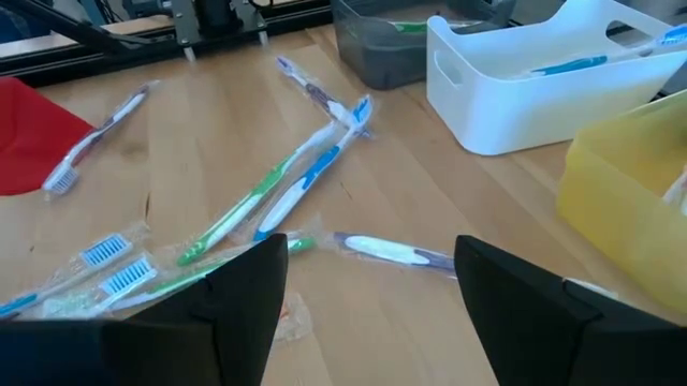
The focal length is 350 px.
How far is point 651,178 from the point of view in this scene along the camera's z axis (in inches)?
11.34

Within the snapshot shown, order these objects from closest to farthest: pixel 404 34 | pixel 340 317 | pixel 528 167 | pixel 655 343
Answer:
pixel 655 343 < pixel 340 317 < pixel 528 167 < pixel 404 34

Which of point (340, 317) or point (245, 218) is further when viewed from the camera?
point (245, 218)

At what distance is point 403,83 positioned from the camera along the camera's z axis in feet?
1.33

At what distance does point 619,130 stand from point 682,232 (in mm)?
95

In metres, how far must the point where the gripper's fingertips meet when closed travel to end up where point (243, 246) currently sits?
0.18

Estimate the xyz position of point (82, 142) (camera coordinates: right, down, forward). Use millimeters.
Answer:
(-261, -49, 347)

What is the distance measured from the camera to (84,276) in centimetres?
24.7

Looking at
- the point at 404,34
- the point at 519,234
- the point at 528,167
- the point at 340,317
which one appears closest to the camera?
the point at 340,317

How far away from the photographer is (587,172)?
9.04 inches

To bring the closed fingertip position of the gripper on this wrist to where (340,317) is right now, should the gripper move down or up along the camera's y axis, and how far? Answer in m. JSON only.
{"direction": "down", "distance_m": 0.063}

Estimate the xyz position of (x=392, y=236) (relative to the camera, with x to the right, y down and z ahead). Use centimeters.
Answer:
(3.8, 3.5, 26.6)

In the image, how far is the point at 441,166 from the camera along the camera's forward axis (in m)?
0.32

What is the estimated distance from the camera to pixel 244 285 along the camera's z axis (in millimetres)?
71

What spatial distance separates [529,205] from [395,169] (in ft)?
0.37

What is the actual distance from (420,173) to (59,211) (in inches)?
12.50

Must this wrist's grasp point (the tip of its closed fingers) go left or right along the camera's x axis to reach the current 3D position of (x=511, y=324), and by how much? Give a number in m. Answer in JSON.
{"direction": "right", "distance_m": 0.028}

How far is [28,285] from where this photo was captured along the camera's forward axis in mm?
251

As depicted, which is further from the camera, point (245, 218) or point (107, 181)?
point (107, 181)

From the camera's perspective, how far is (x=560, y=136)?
0.32 m

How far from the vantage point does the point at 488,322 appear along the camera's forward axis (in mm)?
87

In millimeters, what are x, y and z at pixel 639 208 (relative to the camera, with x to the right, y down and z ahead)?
(177, 11, 206)

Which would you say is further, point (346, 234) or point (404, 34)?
point (404, 34)

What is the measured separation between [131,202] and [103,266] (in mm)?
70

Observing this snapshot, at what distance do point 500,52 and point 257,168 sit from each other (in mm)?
292

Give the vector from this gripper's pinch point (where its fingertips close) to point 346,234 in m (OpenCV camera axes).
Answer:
(-0.007, 0.015, 0.159)

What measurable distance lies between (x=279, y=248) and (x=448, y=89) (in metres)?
0.28
